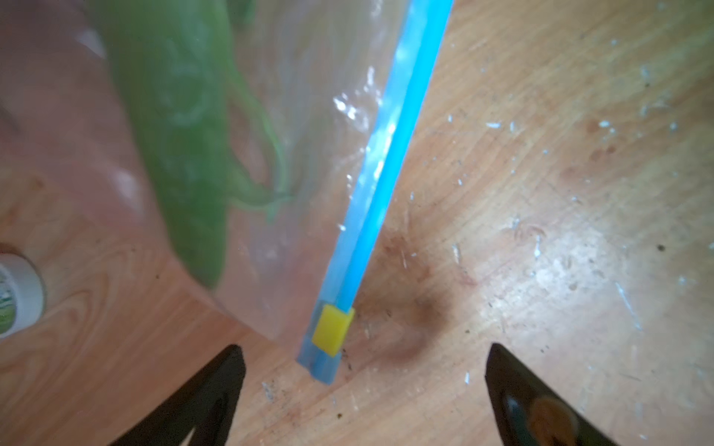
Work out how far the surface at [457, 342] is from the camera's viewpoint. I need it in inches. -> I'd say 4.6 in.
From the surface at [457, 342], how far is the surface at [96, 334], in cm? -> Looks like 20.5 cm.
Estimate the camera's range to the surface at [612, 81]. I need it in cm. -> 9.8 cm, roughly.
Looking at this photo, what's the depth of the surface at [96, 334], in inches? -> Looks like 5.8 in.
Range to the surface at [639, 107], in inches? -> The surface at [639, 107] sits about 3.8 in away.
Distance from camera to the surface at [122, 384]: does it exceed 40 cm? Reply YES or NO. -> NO.
